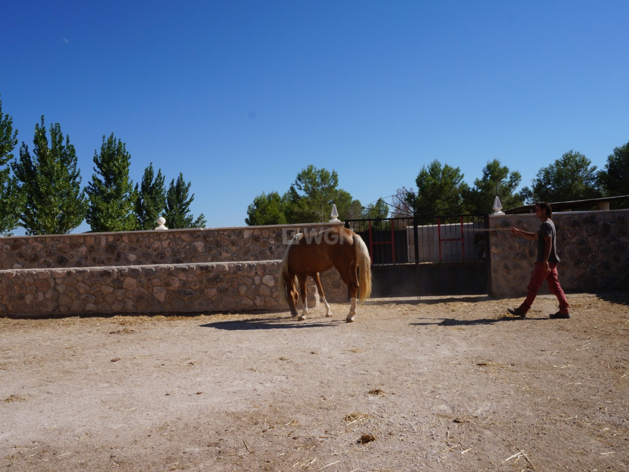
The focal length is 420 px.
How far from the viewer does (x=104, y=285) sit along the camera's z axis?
790 centimetres

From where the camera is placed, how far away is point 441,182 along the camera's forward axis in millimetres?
38377

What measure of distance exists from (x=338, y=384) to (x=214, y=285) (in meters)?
4.77

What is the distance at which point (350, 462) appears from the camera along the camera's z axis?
218 cm

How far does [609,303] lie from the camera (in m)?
7.04

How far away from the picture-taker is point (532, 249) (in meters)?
8.61

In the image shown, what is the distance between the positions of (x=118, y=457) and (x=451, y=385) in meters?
2.42

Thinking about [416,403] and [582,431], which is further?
[416,403]

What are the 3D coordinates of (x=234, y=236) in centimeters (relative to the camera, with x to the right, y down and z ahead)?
(-198, 0, 1029)

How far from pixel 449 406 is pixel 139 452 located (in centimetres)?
201

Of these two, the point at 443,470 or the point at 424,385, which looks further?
the point at 424,385

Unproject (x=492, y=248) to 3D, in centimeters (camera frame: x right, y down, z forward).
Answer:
(373, 27, 868)

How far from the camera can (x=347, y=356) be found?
4437mm

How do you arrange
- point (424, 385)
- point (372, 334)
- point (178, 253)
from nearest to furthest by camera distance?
1. point (424, 385)
2. point (372, 334)
3. point (178, 253)

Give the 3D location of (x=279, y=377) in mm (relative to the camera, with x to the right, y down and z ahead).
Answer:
(-315, 1280, 3764)

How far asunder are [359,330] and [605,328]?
3.12 meters

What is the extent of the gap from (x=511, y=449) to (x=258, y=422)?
1.54 metres

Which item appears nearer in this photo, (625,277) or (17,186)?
(625,277)

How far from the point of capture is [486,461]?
213cm

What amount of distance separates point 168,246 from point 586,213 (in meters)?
9.61

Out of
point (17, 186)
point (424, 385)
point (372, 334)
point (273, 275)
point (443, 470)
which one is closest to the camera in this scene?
point (443, 470)

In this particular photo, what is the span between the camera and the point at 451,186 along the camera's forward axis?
38987 mm

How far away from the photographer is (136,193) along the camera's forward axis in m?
28.8
